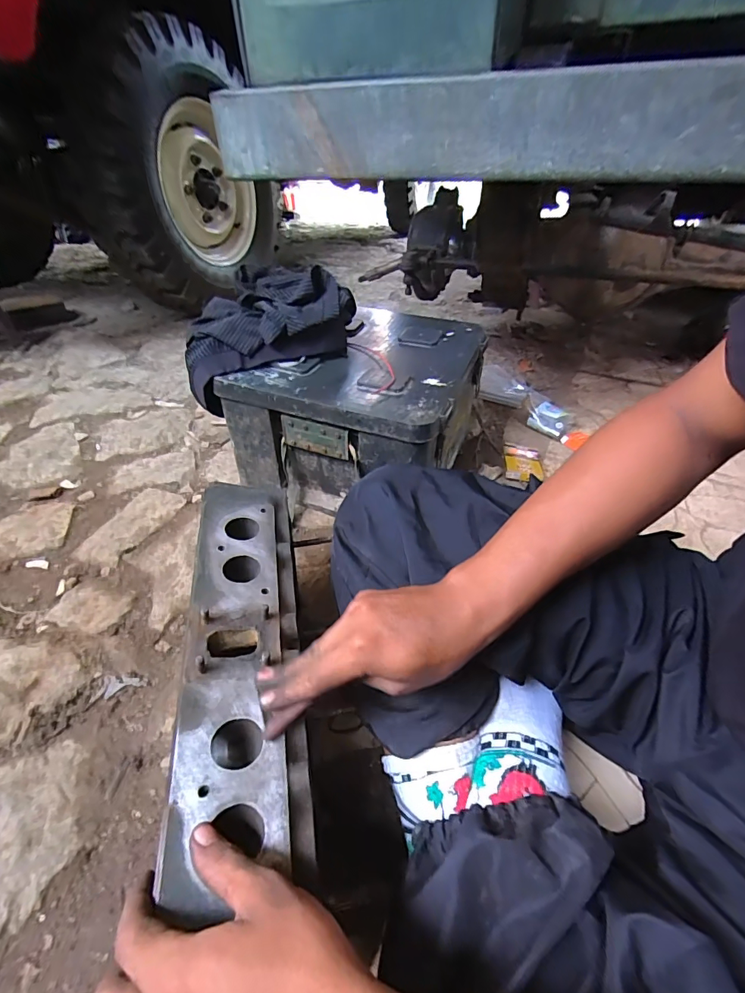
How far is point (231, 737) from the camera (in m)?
0.363
